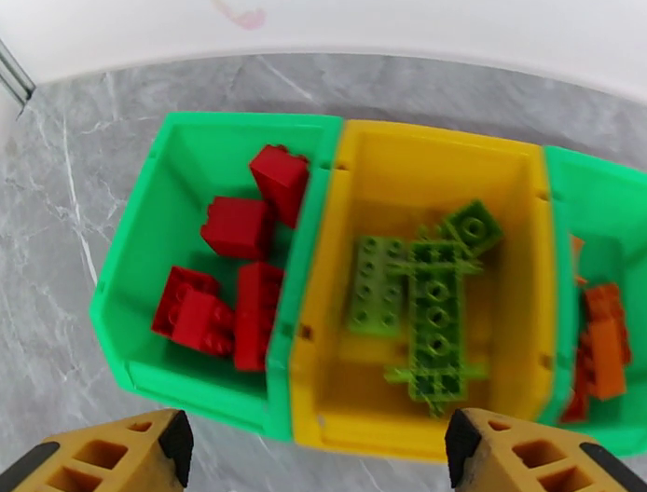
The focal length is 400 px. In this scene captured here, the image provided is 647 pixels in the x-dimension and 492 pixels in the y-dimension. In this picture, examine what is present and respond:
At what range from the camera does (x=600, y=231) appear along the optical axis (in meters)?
0.241

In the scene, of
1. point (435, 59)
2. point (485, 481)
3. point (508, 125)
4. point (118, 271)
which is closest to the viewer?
point (485, 481)

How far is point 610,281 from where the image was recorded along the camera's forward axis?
233 millimetres

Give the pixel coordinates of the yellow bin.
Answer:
[371, 423]

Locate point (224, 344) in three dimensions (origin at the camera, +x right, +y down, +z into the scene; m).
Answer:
(-0.059, 0.059, 0.223)

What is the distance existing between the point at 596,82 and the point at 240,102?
0.386 metres

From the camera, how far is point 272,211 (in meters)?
0.262

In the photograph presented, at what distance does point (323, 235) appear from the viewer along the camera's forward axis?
0.189 m

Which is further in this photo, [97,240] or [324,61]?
[324,61]

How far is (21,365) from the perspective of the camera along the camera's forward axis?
0.856ft

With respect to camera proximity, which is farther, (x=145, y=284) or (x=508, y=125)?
(x=508, y=125)

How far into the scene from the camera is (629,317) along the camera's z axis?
216mm

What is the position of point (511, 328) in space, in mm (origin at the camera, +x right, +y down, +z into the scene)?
(107, 47, 199)

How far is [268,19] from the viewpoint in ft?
1.154

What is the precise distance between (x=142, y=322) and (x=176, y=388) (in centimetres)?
5.1

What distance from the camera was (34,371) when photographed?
0.847 feet

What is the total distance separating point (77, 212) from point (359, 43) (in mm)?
326

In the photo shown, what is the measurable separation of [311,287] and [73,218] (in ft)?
0.891
